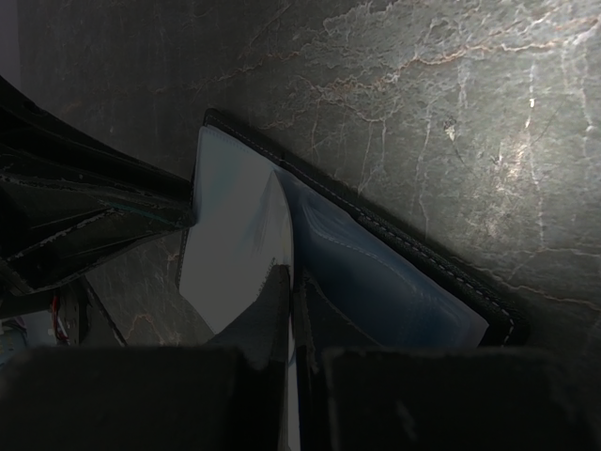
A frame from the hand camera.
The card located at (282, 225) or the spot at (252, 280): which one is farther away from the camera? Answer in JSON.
{"value": "spot at (252, 280)"}
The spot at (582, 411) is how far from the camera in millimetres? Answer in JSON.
{"value_mm": 32}
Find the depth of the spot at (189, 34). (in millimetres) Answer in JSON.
{"value_mm": 204}
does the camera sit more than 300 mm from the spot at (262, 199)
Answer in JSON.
{"value": false}
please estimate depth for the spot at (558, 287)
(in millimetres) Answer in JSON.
{"value_mm": 93}
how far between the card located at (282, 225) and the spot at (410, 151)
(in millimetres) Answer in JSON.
{"value_mm": 56}
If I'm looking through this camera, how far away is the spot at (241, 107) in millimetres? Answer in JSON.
{"value_mm": 177}
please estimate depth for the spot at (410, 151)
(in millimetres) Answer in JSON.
{"value_mm": 118}
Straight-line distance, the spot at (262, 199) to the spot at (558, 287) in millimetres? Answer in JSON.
{"value_mm": 105}
